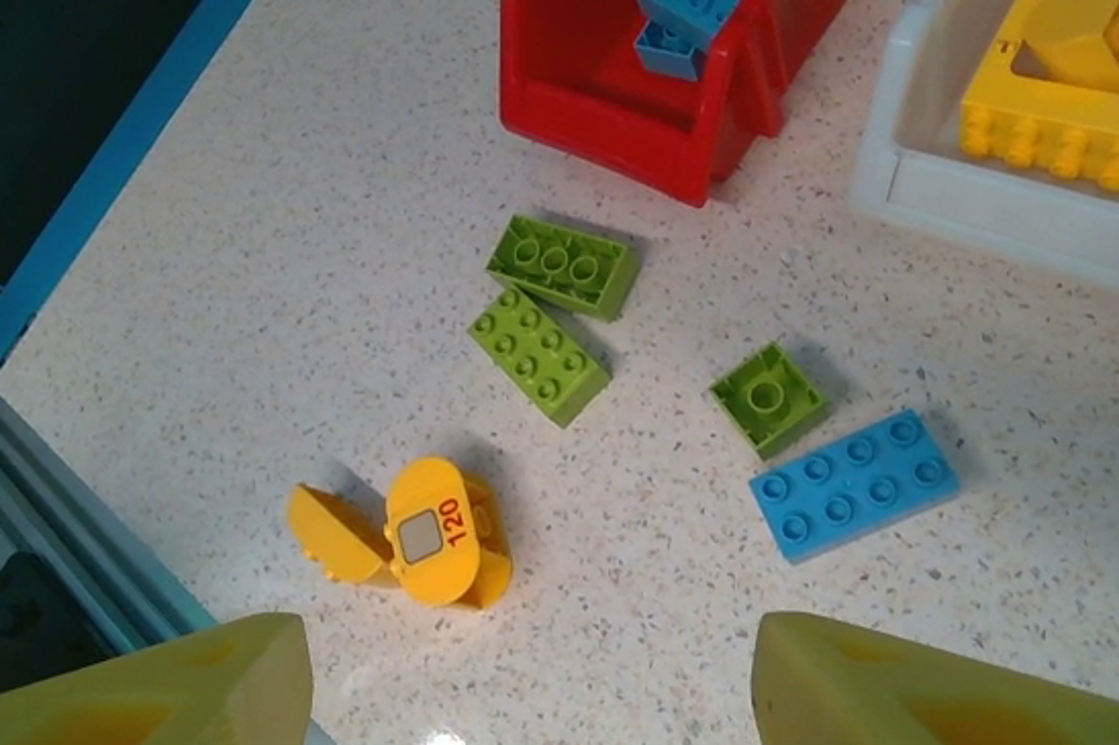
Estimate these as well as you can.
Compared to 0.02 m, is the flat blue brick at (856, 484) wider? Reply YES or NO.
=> YES
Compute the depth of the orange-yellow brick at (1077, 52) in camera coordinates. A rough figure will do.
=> roughly 11 in
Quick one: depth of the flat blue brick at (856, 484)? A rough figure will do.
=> roughly 11 in
